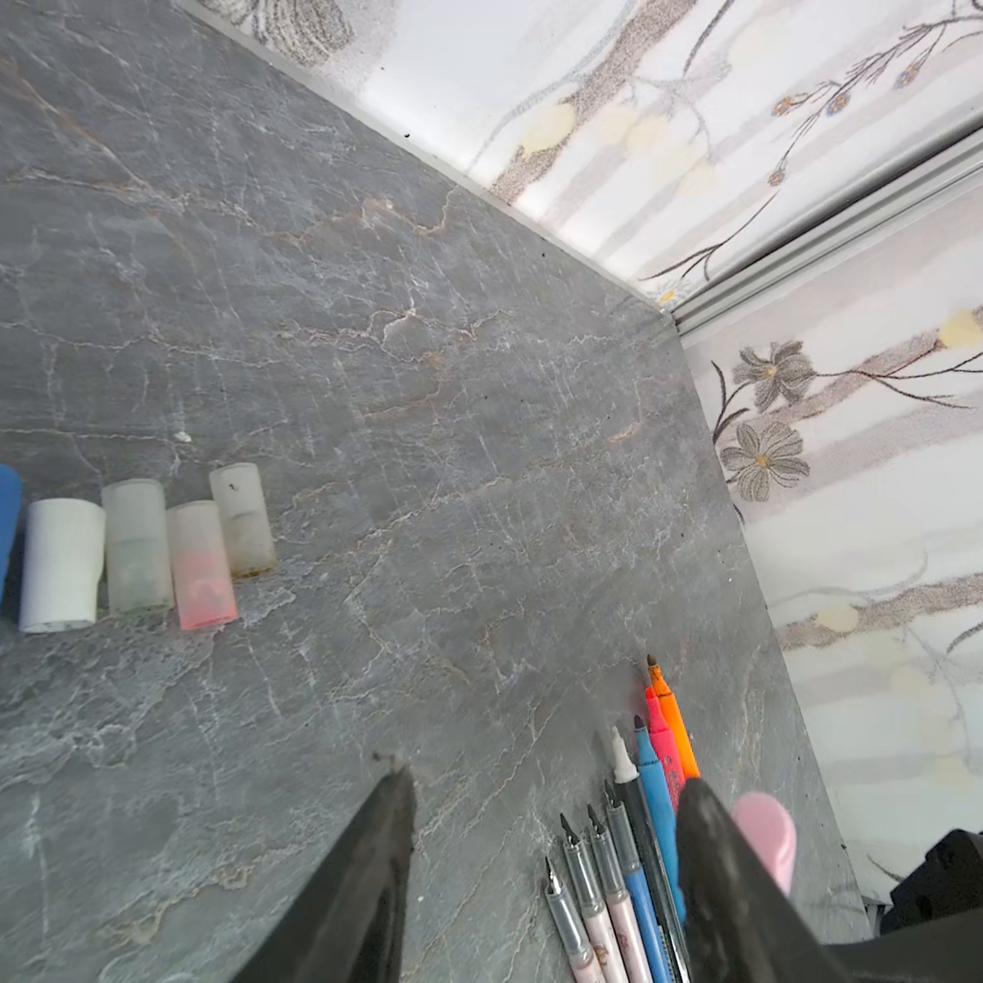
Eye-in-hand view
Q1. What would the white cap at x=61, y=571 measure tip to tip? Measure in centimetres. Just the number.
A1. 3.2

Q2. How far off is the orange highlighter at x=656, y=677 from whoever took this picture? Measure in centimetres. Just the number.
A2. 37.1

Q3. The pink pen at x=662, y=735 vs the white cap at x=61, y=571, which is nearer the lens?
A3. white cap

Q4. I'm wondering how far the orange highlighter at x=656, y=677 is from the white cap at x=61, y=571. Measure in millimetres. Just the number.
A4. 320

